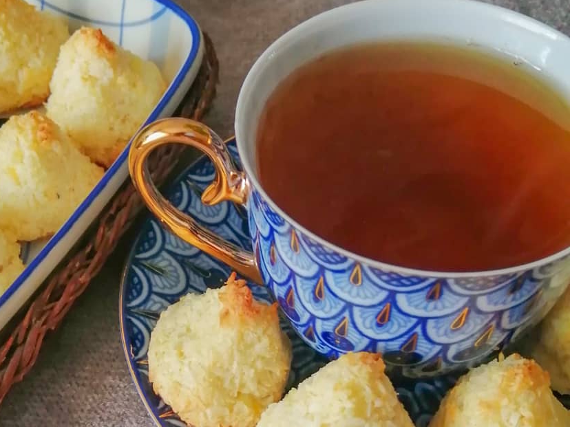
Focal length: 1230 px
sensor-to-gold cup handle distance - 30.0 centimeters
the spot at pixel x=524, y=130 depth from viewpoint - 31.0 centimeters
d(the gold cup handle at x=210, y=195, the spot at pixel x=234, y=391) - 4.8 centimeters
the spot at pixel x=475, y=285 camera depth - 26.5 centimeters
measured depth of the spot at pixel x=234, y=391 - 29.5 centimeters
the spot at pixel x=501, y=303 distance to camera - 27.3 centimeters
